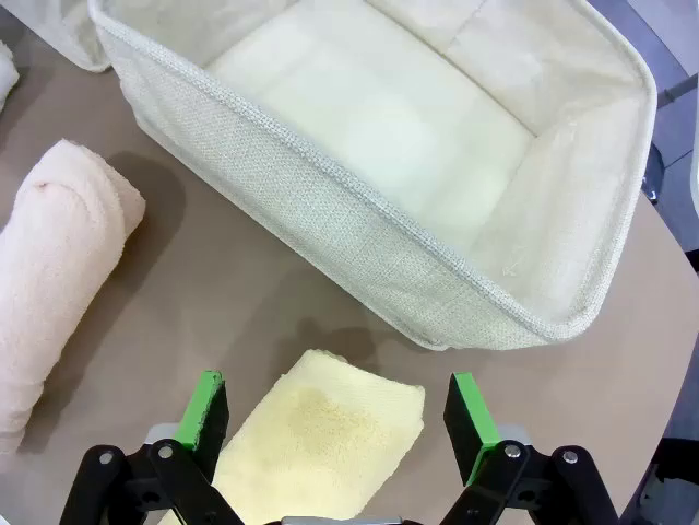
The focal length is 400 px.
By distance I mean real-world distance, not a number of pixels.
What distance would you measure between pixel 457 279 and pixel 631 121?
0.560 feet

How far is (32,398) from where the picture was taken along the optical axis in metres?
0.16

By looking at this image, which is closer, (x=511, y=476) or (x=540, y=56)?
(x=511, y=476)

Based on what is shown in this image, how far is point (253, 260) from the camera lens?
0.779 feet

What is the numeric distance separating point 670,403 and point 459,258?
376 mm

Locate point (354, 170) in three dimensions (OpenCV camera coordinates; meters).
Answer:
(0.003, -0.067, 0.258)

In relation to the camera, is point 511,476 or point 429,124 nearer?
point 511,476

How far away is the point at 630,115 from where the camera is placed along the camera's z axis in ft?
0.62

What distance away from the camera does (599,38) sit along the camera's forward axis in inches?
7.69

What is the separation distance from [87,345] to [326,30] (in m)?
0.28

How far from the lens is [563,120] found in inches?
10.52

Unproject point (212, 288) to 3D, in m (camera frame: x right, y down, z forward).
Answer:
(-0.084, 0.011, 0.231)

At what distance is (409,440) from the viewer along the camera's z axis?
181 mm

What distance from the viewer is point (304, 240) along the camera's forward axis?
0.681ft

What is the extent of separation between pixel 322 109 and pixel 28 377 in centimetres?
25.2

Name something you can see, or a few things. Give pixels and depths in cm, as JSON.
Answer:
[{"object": "yellow towel", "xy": [318, 439], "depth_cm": 17.2}]

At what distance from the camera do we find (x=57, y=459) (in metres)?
0.19

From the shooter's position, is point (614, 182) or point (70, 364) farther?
point (70, 364)
